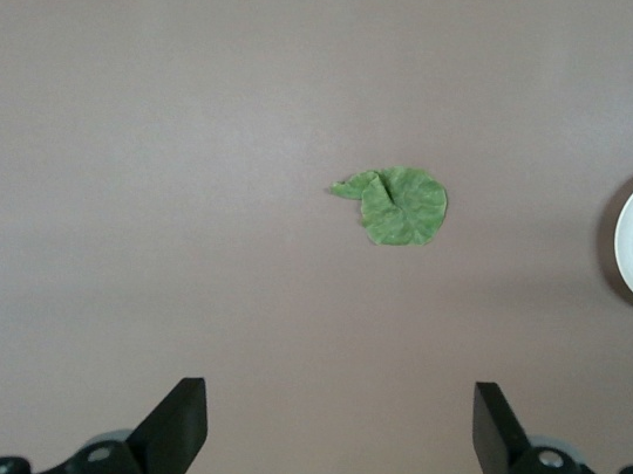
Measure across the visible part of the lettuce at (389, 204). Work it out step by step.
Real span ≈ 10.0 cm
Edges: (389, 169), (389, 245)
Apparent span = 245 − 169 = 76 px
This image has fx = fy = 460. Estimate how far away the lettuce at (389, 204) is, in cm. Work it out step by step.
Distance = focal length × real span ÷ apparent span = 460 × 10.0 ÷ 76 = 60.5 cm
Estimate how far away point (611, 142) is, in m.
0.57
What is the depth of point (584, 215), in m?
0.59
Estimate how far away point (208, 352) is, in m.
0.64
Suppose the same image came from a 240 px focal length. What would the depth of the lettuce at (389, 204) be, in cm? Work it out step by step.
Distance = focal length × real span ÷ apparent span = 240 × 10.0 ÷ 76 = 31.6 cm
